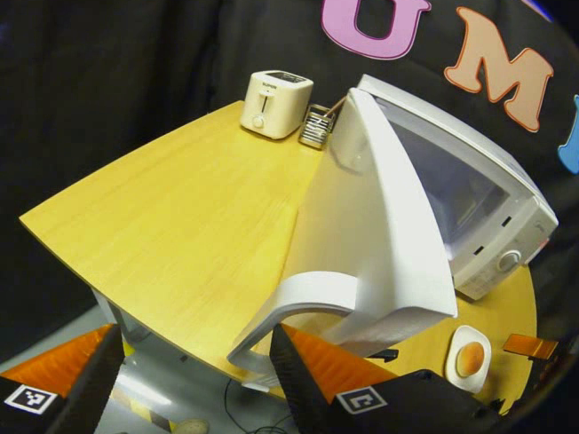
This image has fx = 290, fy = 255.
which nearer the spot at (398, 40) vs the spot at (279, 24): The spot at (398, 40)
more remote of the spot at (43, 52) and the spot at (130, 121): The spot at (130, 121)
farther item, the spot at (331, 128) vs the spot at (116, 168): The spot at (331, 128)
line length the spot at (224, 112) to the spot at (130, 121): 28.1 centimetres
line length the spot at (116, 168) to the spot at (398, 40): 82.6 centimetres
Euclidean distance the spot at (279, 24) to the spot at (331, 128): 43.9 centimetres
